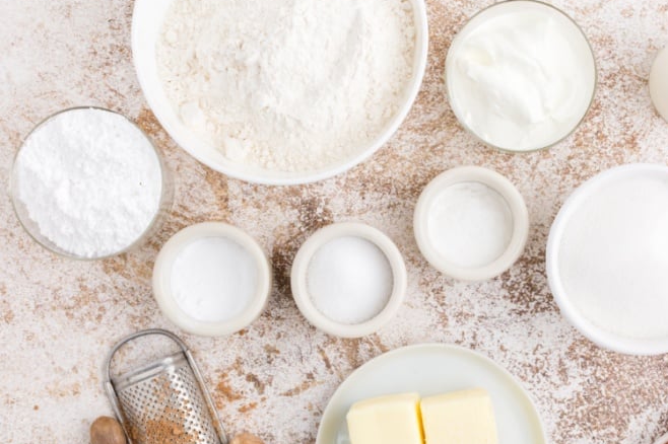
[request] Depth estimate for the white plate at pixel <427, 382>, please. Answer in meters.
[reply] 0.519
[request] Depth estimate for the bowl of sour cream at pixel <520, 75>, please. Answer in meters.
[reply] 0.481
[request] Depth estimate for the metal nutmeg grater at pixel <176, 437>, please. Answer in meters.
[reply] 0.509
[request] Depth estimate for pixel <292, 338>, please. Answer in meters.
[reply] 0.526
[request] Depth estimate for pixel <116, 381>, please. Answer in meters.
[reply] 0.523
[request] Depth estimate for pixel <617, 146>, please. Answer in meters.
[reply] 0.529
